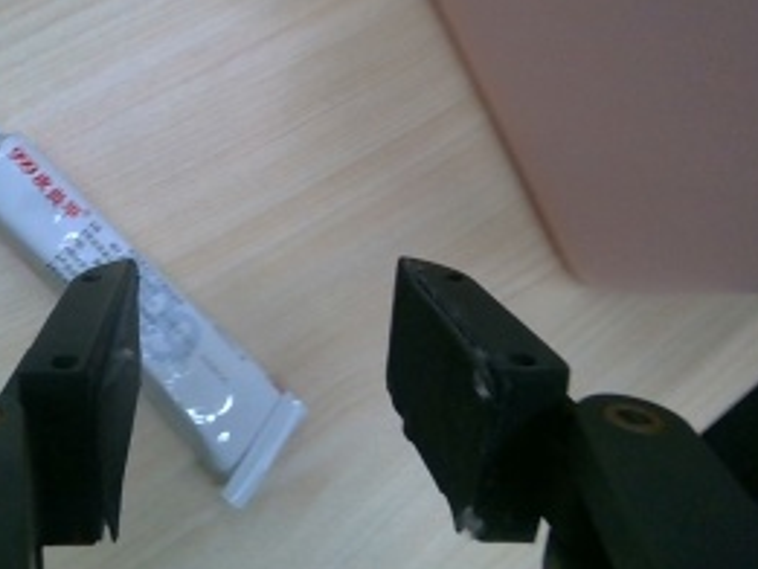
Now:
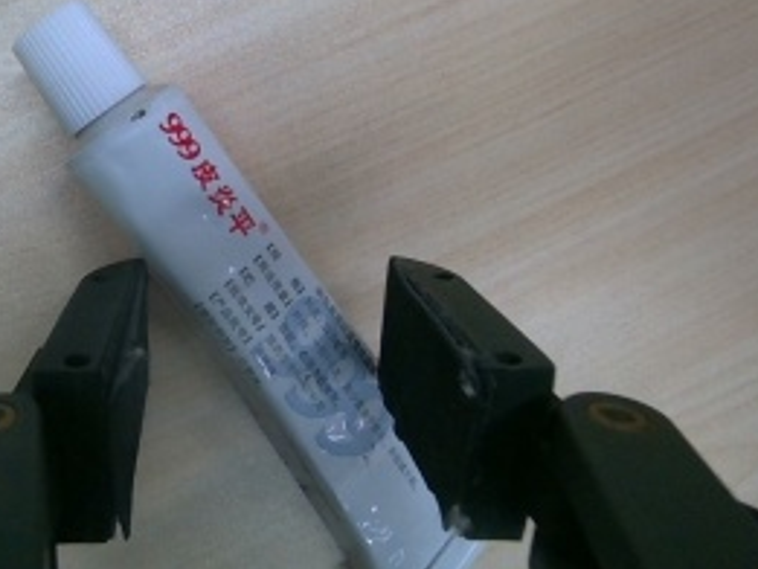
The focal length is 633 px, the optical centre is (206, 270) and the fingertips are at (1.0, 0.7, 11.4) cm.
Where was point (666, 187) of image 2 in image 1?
[383, 172]
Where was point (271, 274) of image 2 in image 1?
[95, 241]
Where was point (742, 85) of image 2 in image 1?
[420, 104]
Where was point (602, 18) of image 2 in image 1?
[318, 69]
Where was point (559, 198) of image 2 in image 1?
[310, 184]
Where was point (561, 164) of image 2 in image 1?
[308, 161]
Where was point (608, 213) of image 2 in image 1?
[347, 192]
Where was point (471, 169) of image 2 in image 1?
[246, 169]
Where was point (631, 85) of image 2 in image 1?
[347, 108]
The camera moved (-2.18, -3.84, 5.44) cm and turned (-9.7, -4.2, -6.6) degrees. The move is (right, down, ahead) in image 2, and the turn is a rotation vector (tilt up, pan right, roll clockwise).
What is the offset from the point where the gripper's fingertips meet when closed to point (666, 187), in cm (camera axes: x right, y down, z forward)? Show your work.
Same point in image 1: (383, 172)
Lens distortion: small
Corrected for the turn = (383, 172) rotated by (9.7, 4.2, 6.6) degrees = (460, 80)
Shift in x = 460 - 666 = -206 px
Pixels from centre = 460 - 206 = 254 px
Depth = (focal length * move right - pixels from centre * move ahead) / shift = (633 * (-2.18) - 254 * 5.44) / (-206) = (-1379.94 - 1381.76) / (-206) = -2761.7 / (-206) = 13.4 cm
Right of the camera ≈ 9.9 cm
Down from the camera ≈ -1.8 cm
Offset = (right, down, depth) - fingertips = (9.9, -1.8, 13.4) - (1.0, 0.7, 11.4) = (8.9, -2.5, 2.0) cm
Would closing now pinch that exact spot? no
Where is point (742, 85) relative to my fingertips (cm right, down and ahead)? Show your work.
Same point in image 1: (420, 104)
Lens distortion: small
Corrected for the turn = (420, 104) rotated by (9.7, 4.2, 6.6) degrees = (514, 8)
Shift in x = 514 - 742 = -228 px
Pixels from centre = 514 - 206 = 308 px
Depth = (focal length * move right - pixels from centre * move ahead) / shift = (633 * (-2.18) - 308 * 5.44) / (-228) = (-1379.94 - 1675.52) / (-228) = -3055.46 / (-228) = 13.4 cm
Right of the camera ≈ 11.5 cm
Down from the camera ≈ -4.0 cm
Offset = (right, down, depth) - fingertips = (11.5, -4.0, 13.4) - (1.0, 0.7, 11.4) = (10.5, -4.7, 2.0) cm
Would closing now pinch that exact spot? no
